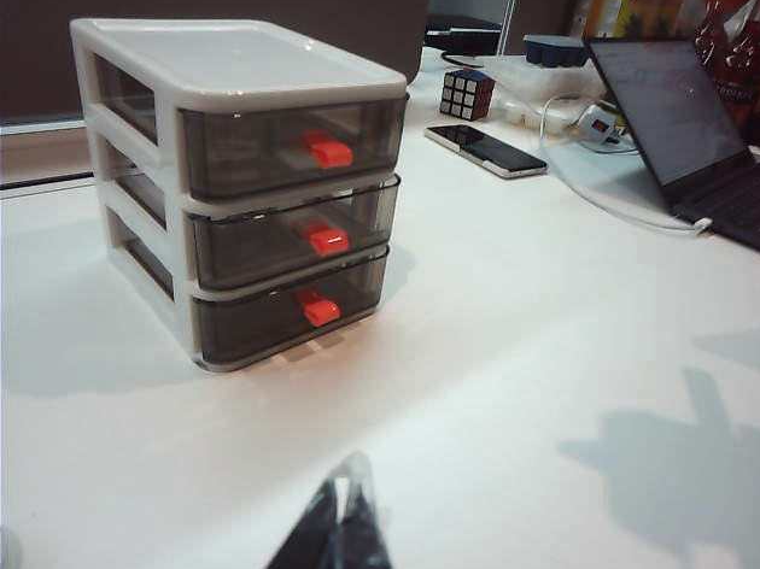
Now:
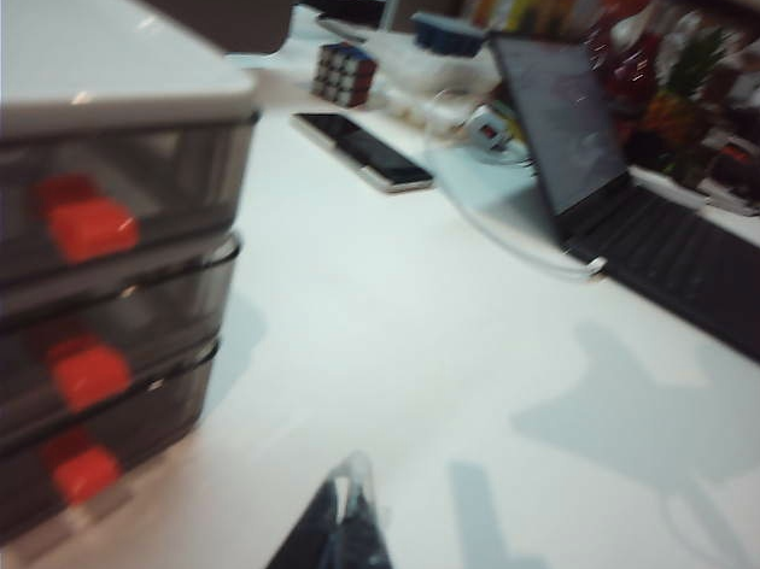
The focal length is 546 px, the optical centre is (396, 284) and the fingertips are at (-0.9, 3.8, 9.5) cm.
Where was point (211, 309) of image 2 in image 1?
[383, 227]
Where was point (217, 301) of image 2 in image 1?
[388, 218]
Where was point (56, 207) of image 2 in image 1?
[312, 144]
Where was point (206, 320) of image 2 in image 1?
[381, 233]
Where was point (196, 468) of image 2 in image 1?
[378, 330]
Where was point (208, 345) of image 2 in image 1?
[383, 247]
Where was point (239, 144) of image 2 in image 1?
[398, 115]
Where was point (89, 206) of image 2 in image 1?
[329, 143]
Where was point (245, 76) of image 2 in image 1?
[401, 74]
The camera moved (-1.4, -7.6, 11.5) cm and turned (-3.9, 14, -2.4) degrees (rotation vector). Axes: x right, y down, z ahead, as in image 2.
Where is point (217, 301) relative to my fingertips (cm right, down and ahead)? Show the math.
Match in image 1: (388, 218)
Lens distortion: small
With the camera's turn undone = (388, 218) rotated by (3.9, -14, 2.4) degrees = (254, 174)
Shift in y = 174 - 301 = -127 px
Pixels from centre = 174 - 284 = -110 px
Depth = (focal length * move down - pixels from centre * move ahead) / shift = (546 * (-7.6) - (-110) * 11.5) / (-127) = (-4149.6 - (-1265)) / (-127) = -2884.6 / (-127) = 22.7 cm
Right of the camera = (x - centre x) * depth / focal length = (217 - 396) * 22.7 / 546 = -7.4 cm
Down from the camera = (y - centre y) * depth / focal length = (301 - 284) * 22.7 / 546 = 0.7 cm
From the fingertips = (right, down, depth) - fingertips = (-7.4, 0.7, 22.7) - (-0.9, 3.8, 9.5) = (-6.5, -3.1, 13.2) cm
Between the fingers? no
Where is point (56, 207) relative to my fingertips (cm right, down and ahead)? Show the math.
Match in image 1: (312, 144)
Lens distortion: small
With the camera's turn undone = (312, 144) rotated by (3.9, -14, 2.4) degrees = (171, 85)
Shift in y = 85 - 207 = -122 px
Pixels from centre = 85 - 284 = -199 px
Depth = (focal length * move down - pixels from centre * move ahead) / shift = (546 * (-7.6) - (-199) * 11.5) / (-122) = (-4149.6 - (-2288.5)) / (-122) = -1861.1 / (-122) = 15.3 cm
Right of the camera = (x - centre x) * depth / focal length = (56 - 396) * 15.3 / 546 = -9.5 cm
Down from the camera = (y - centre y) * depth / focal length = (207 - 284) * 15.3 / 546 = -2.2 cm
From the fingertips = (right, down, depth) - fingertips = (-9.5, -2.2, 15.3) - (-0.9, 3.8, 9.5) = (-8.6, -6.0, 5.8) cm
Between the fingers? no
